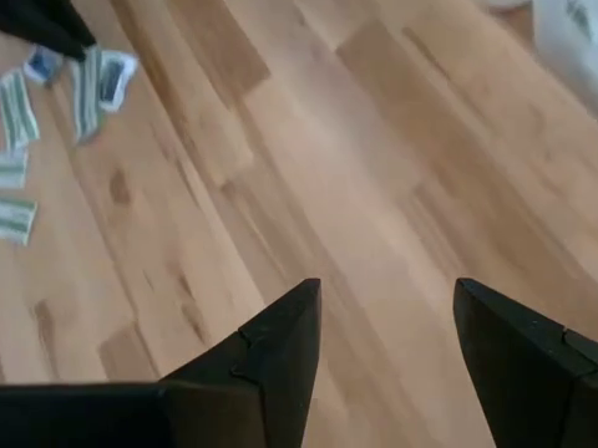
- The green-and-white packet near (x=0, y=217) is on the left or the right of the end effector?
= left
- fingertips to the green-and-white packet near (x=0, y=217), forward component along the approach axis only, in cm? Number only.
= 23.5
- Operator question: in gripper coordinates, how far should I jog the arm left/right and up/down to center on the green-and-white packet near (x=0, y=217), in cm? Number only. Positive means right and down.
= [-32.4, 6.3]
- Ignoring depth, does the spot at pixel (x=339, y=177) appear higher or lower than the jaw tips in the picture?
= higher
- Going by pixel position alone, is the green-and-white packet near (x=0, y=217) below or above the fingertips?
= above
